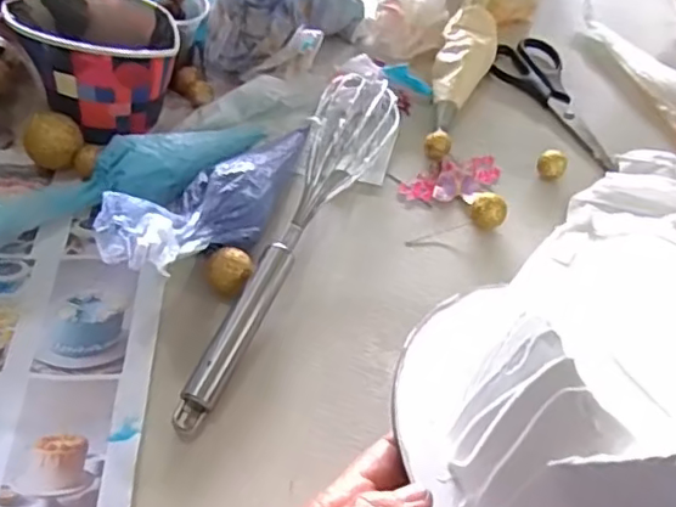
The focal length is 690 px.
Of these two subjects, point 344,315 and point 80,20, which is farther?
point 80,20

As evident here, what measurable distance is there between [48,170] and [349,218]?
0.207 meters

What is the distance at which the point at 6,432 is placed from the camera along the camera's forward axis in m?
0.331

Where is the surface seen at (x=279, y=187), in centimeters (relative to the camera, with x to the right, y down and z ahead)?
(-3.9, -4.1, 44.3)

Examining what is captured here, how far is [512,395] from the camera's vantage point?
254 mm

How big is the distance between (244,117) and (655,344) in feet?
1.125

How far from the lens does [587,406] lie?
0.743 feet

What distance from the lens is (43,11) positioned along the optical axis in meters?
0.477

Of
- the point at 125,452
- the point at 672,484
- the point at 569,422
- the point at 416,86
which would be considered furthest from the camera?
the point at 416,86

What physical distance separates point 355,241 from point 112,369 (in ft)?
0.556

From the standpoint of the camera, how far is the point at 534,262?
283 mm

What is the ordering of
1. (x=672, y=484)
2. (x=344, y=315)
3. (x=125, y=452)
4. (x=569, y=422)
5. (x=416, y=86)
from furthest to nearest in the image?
1. (x=416, y=86)
2. (x=344, y=315)
3. (x=125, y=452)
4. (x=569, y=422)
5. (x=672, y=484)

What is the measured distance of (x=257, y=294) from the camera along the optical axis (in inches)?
14.81

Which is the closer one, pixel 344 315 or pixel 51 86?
pixel 344 315

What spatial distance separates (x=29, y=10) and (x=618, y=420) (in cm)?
45.0

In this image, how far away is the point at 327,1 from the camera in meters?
0.541

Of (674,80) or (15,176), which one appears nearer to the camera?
(15,176)

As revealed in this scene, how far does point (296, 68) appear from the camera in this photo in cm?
52.6

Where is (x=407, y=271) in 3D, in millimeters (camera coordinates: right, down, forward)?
(42, 12, 428)

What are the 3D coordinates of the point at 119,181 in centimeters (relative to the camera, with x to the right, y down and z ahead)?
(-13.5, -4.4, 42.1)

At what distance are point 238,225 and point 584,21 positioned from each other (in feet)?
1.259

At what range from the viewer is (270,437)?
13.49 inches

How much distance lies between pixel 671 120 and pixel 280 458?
382 mm
